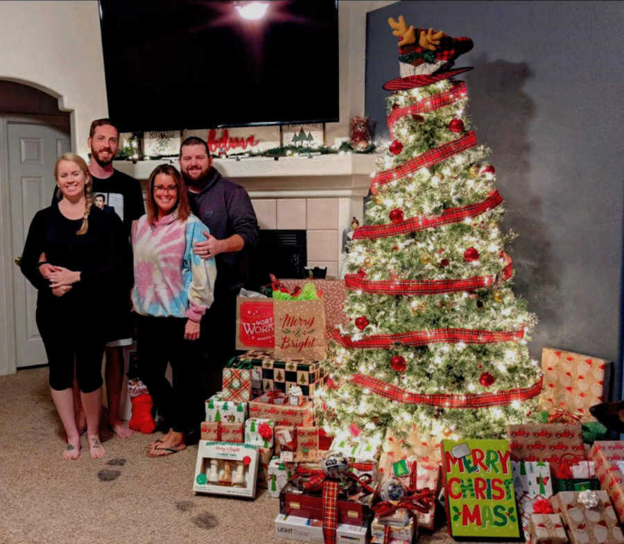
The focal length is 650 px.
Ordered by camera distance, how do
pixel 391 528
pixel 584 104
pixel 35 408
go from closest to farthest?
pixel 391 528
pixel 584 104
pixel 35 408

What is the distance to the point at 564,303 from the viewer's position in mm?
3461

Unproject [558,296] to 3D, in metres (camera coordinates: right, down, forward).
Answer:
(1.33, 0.13, 3.48)

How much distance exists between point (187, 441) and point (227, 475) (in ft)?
2.21

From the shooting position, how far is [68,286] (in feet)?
10.1

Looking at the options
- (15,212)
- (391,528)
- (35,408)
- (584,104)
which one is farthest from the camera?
(15,212)

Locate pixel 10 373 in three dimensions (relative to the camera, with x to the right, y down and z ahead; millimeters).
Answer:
(-2277, 768, 4875)

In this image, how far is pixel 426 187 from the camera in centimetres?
283

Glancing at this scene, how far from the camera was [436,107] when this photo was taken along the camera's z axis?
2832 mm

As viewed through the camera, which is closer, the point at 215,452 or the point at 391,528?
the point at 391,528

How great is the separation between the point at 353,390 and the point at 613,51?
2088mm

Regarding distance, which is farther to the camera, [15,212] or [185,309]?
[15,212]

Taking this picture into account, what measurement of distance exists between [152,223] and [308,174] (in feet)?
4.00

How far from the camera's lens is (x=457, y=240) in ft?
9.16

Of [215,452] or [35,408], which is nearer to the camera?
[215,452]

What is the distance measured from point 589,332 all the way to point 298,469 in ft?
5.75

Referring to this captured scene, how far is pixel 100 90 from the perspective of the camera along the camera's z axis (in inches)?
184

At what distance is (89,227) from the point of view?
3.14 meters

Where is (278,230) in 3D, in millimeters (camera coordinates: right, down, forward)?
(-224, -279, 4293)

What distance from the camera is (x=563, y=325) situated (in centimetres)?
347

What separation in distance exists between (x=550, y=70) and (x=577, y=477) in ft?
6.86

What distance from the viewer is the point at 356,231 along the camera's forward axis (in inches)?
116

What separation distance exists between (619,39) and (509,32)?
2.07 ft
